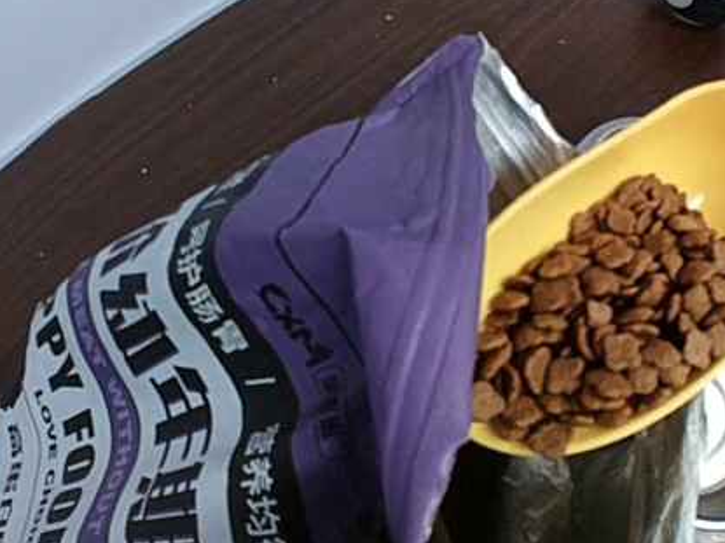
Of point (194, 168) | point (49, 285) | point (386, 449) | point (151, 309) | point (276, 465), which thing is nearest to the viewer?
point (386, 449)

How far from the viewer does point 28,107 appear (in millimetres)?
500

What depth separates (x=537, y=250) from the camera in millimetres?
135

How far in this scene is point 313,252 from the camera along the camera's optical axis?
0.113m

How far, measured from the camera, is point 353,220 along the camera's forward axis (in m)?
0.110

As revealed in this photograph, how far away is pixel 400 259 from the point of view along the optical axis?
0.096m

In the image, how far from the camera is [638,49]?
50.1cm

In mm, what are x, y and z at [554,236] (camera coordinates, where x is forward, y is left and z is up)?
(136, -46, 8)

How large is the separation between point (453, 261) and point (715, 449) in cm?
28.9

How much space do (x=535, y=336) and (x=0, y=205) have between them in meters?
0.502

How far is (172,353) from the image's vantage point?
13.7 centimetres

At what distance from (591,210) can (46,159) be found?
50.2 cm

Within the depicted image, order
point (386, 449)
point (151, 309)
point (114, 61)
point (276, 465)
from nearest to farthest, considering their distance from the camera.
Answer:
1. point (386, 449)
2. point (276, 465)
3. point (151, 309)
4. point (114, 61)

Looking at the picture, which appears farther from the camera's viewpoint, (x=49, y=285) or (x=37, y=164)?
(x=37, y=164)

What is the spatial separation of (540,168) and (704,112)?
0.048m

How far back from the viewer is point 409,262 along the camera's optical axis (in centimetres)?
9.5

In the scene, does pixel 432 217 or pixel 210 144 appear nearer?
pixel 432 217

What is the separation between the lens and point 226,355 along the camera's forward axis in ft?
0.417

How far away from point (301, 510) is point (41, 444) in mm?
123

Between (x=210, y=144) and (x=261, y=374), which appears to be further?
(x=210, y=144)

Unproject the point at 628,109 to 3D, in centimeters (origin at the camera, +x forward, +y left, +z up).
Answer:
(45.9, -23.0, 13.9)

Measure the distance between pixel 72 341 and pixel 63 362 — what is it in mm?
10

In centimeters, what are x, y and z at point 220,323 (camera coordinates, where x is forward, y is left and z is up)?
(12.9, 3.2, -1.2)
